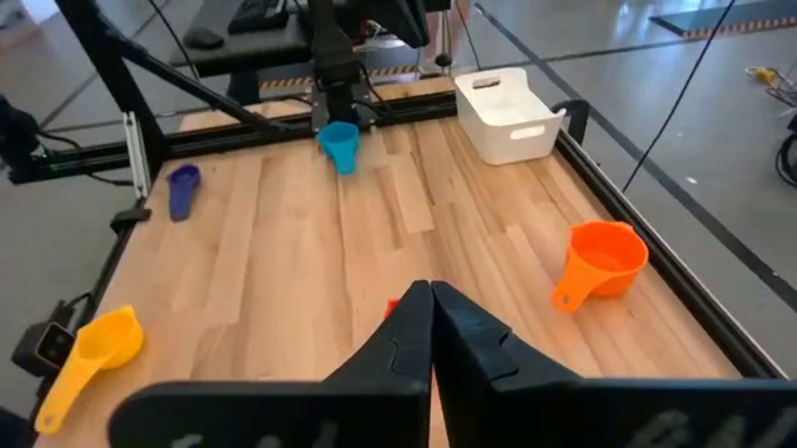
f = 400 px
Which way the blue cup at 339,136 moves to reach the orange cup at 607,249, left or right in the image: right.
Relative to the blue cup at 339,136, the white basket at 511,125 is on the right in the image.
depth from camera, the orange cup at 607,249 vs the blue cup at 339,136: closer
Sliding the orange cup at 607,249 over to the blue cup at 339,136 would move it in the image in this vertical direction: up.
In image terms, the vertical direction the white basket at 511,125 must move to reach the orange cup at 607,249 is down.
